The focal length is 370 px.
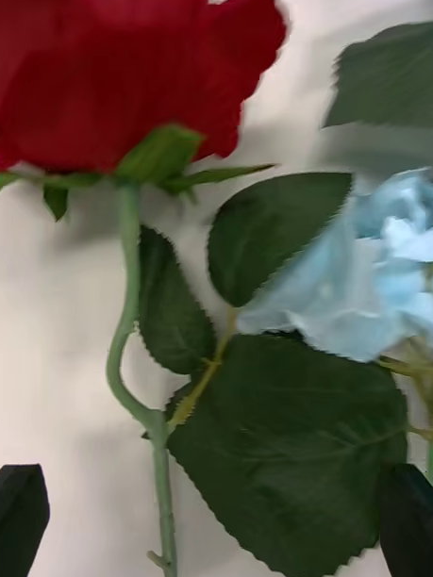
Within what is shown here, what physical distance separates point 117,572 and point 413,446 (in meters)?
0.151

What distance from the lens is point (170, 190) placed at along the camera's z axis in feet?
0.466

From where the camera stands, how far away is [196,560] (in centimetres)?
16.6

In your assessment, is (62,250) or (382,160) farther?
(382,160)

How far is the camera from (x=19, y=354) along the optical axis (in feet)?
0.458

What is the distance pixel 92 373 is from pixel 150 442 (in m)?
0.039

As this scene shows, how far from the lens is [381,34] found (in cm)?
15.2

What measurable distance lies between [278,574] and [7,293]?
0.595ft

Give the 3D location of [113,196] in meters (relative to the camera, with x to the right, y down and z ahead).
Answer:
(-0.039, -0.035, 0.139)

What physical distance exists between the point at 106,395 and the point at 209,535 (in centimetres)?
8.3

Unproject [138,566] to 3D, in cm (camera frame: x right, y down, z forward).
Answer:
(-3.4, 12.2, 16.0)

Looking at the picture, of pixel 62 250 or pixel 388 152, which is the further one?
pixel 388 152

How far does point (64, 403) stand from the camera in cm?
14.5

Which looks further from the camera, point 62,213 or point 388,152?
point 388,152

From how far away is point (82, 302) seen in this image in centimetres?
14.2

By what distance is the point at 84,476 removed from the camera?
150mm

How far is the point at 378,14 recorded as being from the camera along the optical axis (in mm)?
153

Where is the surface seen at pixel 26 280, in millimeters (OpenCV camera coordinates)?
(-71, -3, 137)

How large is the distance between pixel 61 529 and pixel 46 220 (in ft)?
0.416

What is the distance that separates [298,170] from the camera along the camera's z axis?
153mm

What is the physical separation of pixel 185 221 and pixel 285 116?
5.9 centimetres
